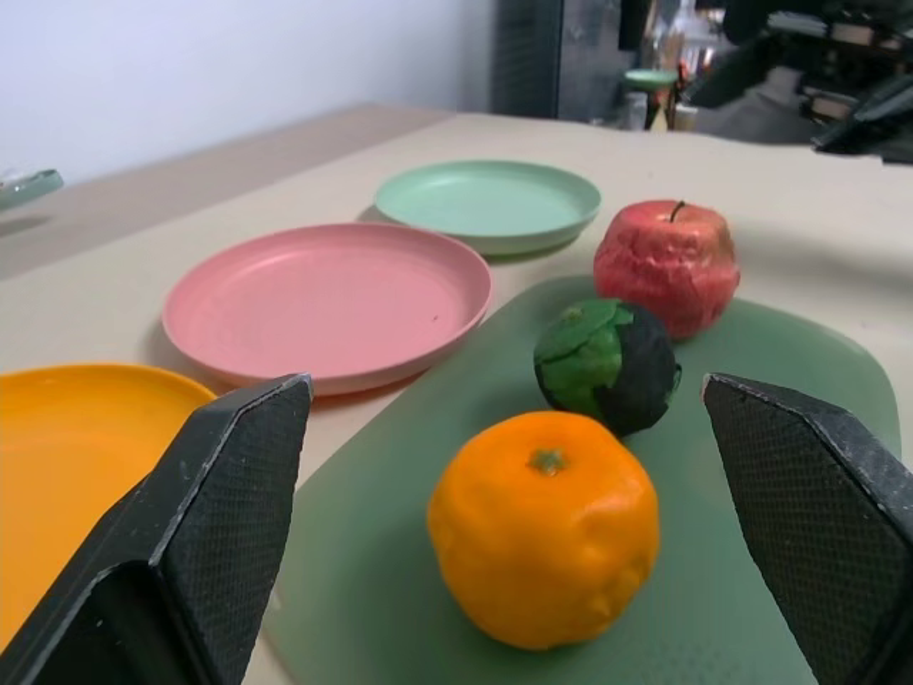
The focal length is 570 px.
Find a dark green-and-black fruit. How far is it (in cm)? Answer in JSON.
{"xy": [607, 367], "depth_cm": 21.3}
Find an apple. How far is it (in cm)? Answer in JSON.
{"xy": [664, 260], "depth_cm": 28.1}
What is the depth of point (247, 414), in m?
0.075
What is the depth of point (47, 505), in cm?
22.2
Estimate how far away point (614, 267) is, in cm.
30.2
